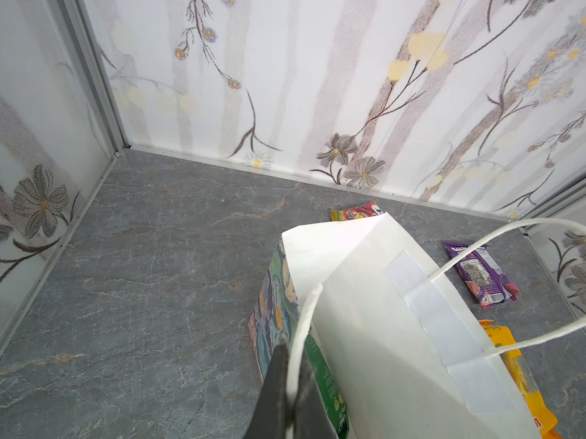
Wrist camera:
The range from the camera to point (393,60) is 43.9 cm.
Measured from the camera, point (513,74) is 46.2 cm away.
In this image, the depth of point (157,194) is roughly 48.0 cm.
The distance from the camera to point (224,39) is 40.7 cm.
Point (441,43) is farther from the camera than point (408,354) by 19.6 cm.
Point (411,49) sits 42.8 cm from the camera.
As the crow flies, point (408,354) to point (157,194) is 48.0 cm.
